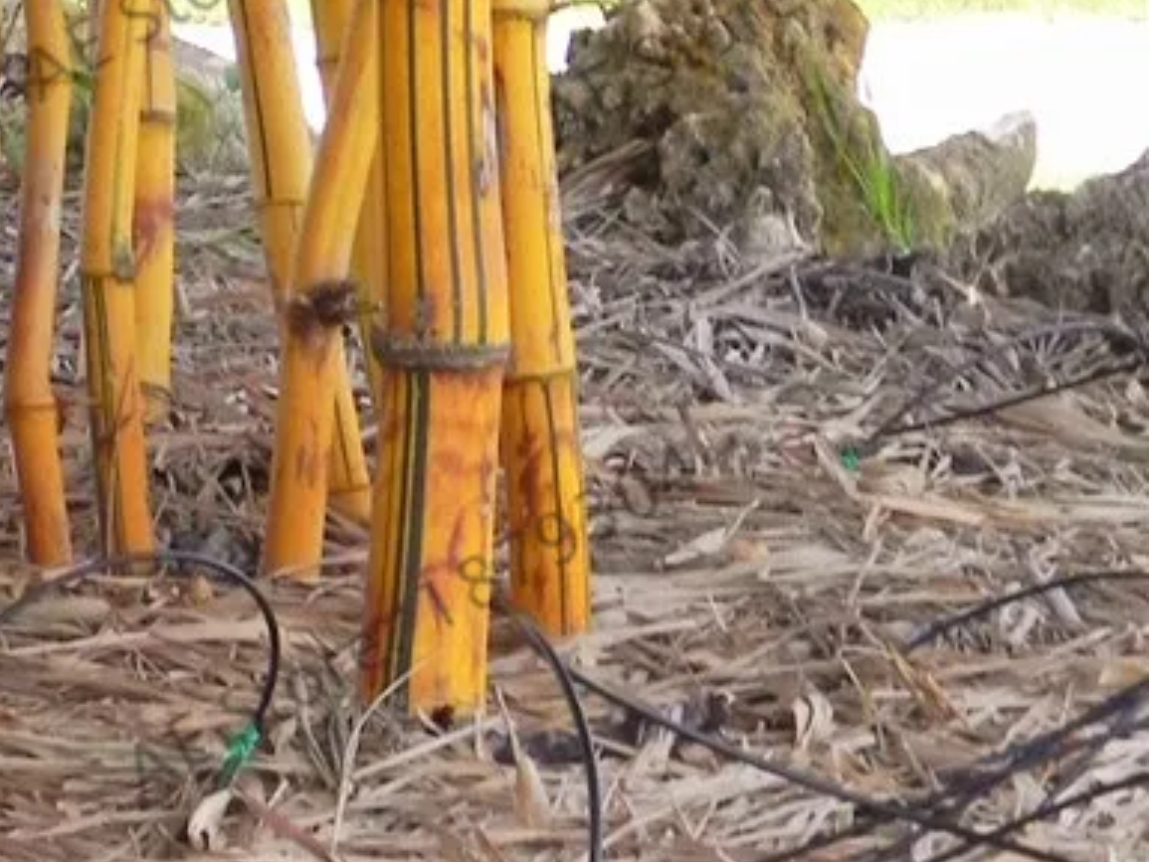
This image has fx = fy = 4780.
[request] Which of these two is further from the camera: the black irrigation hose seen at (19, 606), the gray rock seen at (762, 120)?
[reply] gray rock
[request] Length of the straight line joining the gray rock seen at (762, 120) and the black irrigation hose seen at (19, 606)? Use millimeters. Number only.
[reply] 1748
